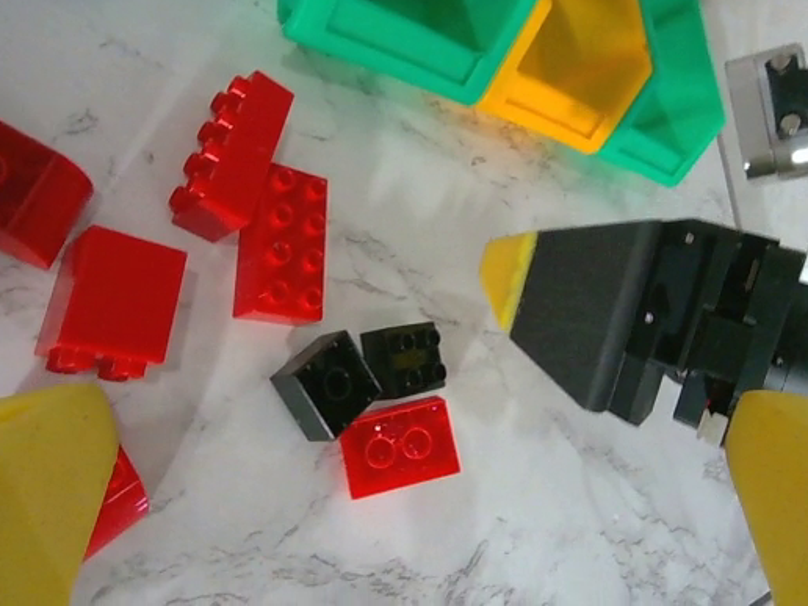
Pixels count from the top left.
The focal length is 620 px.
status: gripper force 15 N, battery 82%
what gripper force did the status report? The reported gripper force is 15 N.
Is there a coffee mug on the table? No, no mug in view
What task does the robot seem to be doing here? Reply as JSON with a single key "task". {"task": "picking up and sorting toy building bricks into bins"}
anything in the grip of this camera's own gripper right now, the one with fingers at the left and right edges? Nothing, it's empty
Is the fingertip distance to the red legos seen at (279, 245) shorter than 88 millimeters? no
